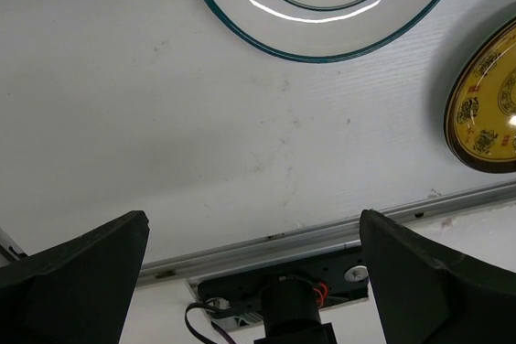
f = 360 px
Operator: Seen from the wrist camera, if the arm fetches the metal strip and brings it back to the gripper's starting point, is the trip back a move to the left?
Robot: Yes.
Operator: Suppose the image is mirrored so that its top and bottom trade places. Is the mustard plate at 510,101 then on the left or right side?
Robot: Right.
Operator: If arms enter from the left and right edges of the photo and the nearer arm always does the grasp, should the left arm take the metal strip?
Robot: No.
